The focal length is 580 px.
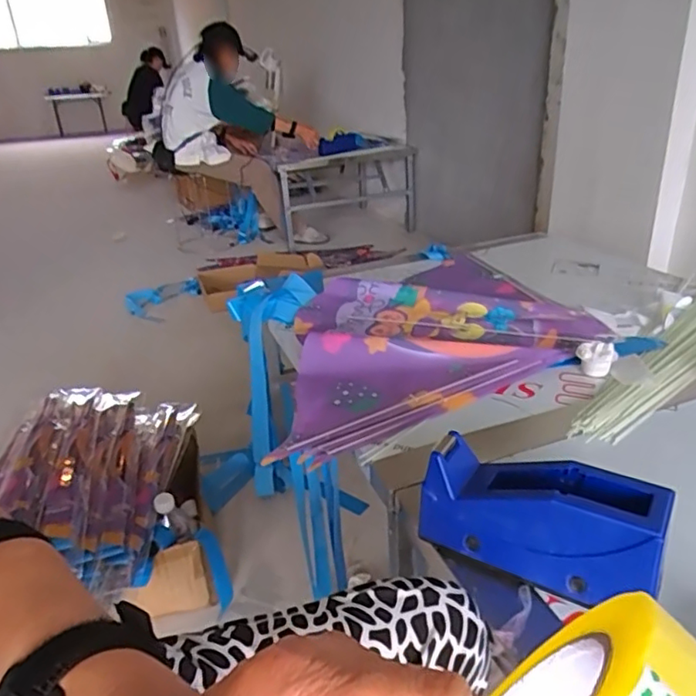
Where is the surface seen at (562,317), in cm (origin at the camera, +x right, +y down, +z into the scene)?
(35.6, -5.1, 96.9)

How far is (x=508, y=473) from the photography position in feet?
1.725

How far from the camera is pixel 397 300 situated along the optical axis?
1.066m

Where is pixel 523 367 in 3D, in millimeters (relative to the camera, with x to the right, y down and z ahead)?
(250, 28, 830)

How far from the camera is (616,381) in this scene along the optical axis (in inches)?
30.87

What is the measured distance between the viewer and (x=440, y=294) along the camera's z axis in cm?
106.4

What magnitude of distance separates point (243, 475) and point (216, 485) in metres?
0.068

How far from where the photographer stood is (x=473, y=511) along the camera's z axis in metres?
0.514

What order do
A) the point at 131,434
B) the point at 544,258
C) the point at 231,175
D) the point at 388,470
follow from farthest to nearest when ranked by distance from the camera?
the point at 231,175, the point at 544,258, the point at 131,434, the point at 388,470

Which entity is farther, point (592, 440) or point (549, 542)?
point (592, 440)

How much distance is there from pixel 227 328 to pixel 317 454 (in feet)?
5.549

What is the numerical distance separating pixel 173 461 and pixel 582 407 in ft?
2.513

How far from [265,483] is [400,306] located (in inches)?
20.59

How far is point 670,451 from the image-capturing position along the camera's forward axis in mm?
658

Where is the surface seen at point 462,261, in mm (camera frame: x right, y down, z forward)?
(254, -193, 1293)

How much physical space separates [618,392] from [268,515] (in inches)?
32.76

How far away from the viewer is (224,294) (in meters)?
2.395

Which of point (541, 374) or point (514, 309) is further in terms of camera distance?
point (514, 309)

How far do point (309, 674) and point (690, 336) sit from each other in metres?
0.930

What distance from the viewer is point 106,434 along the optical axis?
1.099 metres

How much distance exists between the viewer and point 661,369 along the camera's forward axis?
80.7 centimetres

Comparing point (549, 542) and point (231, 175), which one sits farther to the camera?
point (231, 175)

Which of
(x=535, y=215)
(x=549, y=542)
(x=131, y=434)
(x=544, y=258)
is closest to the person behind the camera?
(x=549, y=542)
